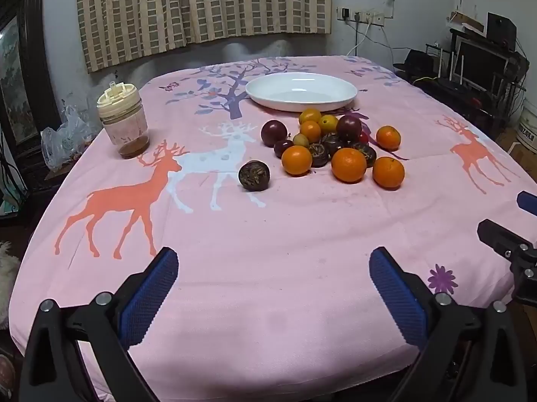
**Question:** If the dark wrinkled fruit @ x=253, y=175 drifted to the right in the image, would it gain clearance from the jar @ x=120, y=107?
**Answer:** Yes

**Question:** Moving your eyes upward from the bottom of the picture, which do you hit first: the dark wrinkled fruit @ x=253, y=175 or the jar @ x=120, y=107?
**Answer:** The dark wrinkled fruit

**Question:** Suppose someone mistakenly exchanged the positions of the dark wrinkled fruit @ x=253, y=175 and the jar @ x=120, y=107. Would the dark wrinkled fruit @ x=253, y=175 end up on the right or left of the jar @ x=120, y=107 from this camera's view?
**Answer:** Left

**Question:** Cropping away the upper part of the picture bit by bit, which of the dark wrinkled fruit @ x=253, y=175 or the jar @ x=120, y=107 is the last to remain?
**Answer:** The dark wrinkled fruit

